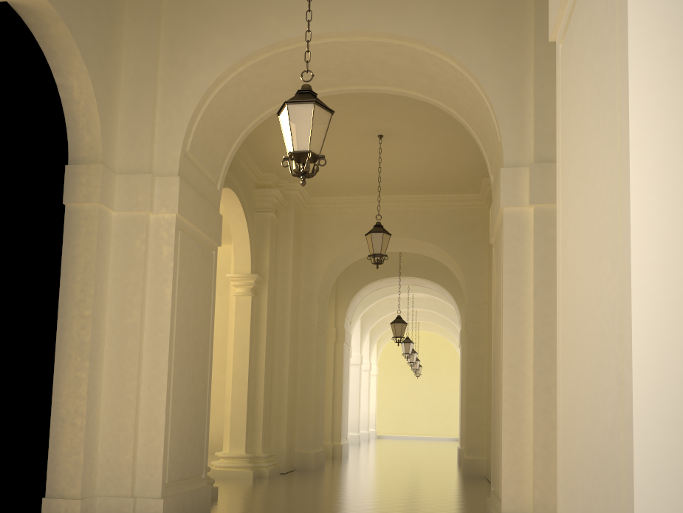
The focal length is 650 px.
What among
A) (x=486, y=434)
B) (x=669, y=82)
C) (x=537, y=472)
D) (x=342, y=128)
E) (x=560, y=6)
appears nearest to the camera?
(x=669, y=82)

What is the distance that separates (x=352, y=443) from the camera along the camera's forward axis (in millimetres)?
27837

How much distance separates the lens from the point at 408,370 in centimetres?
4119

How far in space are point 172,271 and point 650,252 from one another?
19.3ft

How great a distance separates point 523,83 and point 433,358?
35202mm

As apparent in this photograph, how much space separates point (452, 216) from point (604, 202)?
43.4 feet

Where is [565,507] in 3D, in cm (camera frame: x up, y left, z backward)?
(-125, -112, -309)

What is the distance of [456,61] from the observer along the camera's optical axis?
7.43 m

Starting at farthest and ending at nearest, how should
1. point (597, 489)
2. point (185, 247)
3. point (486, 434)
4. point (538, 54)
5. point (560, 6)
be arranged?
point (486, 434), point (185, 247), point (538, 54), point (560, 6), point (597, 489)

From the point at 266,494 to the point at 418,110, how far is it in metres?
7.03

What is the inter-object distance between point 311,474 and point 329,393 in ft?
18.9

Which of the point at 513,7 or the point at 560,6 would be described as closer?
the point at 560,6

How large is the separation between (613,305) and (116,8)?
7112 millimetres

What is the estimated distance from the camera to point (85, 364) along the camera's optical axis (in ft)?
22.2

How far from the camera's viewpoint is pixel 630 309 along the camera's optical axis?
2.17m

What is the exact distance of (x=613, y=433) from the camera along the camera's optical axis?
230 centimetres

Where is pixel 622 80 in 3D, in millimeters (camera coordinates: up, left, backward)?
(624, -1008, -2436)

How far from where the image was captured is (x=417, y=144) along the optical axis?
42.5 feet

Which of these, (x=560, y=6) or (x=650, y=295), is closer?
(x=650, y=295)

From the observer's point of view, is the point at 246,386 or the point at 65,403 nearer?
the point at 65,403

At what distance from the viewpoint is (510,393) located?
643 cm

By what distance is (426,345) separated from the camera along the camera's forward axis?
136 ft

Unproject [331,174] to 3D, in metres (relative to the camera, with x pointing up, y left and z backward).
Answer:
(1.76, 0.23, -14.67)
